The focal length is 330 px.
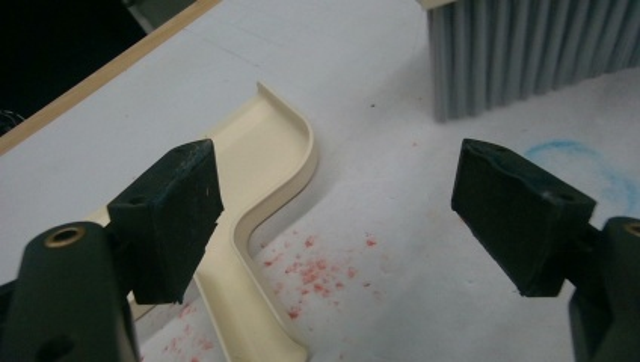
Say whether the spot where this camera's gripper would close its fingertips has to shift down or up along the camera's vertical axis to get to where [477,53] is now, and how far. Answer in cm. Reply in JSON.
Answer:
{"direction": "up", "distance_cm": 6.2}

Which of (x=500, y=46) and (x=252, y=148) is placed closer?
(x=500, y=46)

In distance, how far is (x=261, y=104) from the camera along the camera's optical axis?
245 millimetres

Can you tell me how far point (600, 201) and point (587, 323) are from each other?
112 mm

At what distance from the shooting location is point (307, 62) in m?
0.267

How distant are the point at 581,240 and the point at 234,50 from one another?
31.0 centimetres

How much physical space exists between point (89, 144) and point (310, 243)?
0.791 feet

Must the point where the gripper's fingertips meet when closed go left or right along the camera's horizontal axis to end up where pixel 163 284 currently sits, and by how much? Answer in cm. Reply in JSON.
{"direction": "left", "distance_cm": 4.1}

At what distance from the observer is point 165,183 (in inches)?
3.05

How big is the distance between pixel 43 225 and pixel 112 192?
0.192 feet

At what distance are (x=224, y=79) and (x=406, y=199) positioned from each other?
201 millimetres

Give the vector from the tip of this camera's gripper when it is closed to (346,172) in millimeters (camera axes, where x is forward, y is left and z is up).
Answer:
(87, -11, 0)

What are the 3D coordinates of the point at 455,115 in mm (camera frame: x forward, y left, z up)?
(194, -80, 39)

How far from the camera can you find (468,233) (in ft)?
0.508

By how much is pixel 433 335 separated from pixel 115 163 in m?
0.261

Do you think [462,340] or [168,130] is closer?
[462,340]

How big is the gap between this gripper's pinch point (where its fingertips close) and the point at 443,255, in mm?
80

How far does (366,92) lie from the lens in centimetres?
22.8

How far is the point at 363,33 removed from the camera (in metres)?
0.267

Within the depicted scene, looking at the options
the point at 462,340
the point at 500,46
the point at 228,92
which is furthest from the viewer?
the point at 228,92

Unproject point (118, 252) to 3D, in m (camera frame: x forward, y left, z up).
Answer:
(0.069, 0.043, -0.015)

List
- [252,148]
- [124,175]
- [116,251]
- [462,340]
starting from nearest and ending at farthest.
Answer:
[116,251] < [462,340] < [252,148] < [124,175]

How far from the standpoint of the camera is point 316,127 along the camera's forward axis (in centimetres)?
22.2

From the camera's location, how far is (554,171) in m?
0.160

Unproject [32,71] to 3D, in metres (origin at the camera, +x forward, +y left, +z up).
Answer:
(1.429, 1.264, 0.483)

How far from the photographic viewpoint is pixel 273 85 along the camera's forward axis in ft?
0.862

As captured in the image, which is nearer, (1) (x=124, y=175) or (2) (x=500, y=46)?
(2) (x=500, y=46)
